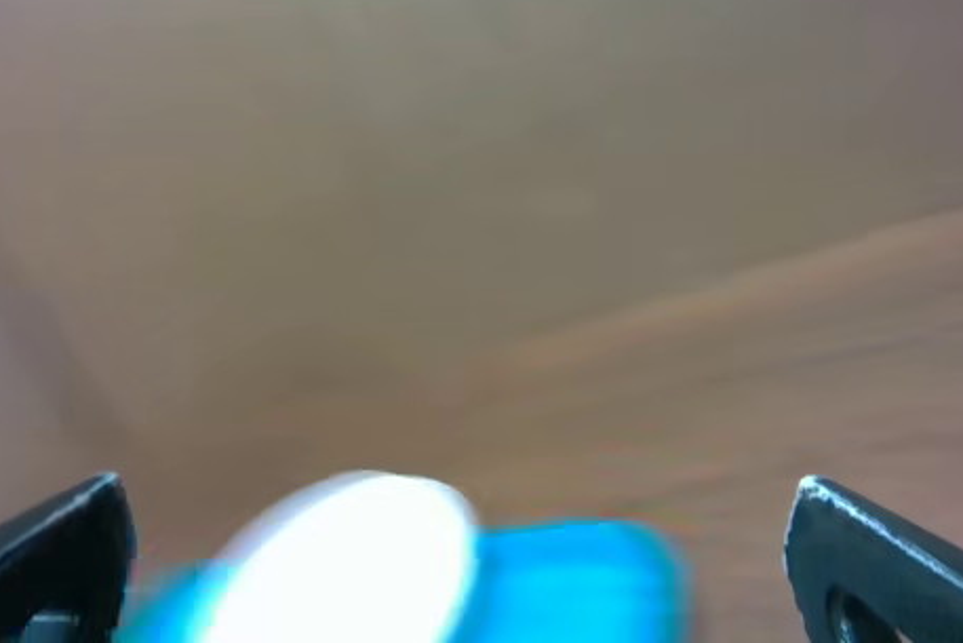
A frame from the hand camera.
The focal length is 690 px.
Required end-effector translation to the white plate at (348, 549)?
7.8 cm left, then 30.8 cm down, then 27.6 cm forward
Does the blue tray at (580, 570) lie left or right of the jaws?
Right
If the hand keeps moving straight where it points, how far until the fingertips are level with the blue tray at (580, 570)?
~20.3 cm
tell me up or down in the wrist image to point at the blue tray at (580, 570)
Down
